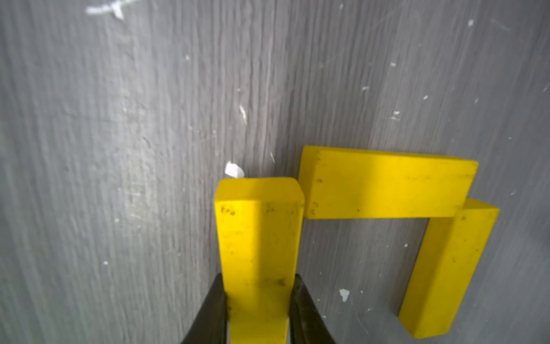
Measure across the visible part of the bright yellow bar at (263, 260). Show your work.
Real size ≈ 2.8 cm
Edges: (221, 260), (296, 260)
Apparent size = 296 − 221 = 75 px
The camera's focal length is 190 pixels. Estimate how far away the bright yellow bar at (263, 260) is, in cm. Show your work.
Depth = focal length × real size ÷ apparent size = 190 × 2.8 ÷ 75 = 7.1 cm
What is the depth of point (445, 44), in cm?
9.0
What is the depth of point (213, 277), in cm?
10.0
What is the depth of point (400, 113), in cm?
9.6
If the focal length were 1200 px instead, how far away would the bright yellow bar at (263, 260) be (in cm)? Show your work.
Depth = focal length × real size ÷ apparent size = 1200 × 2.8 ÷ 75 = 44.8 cm
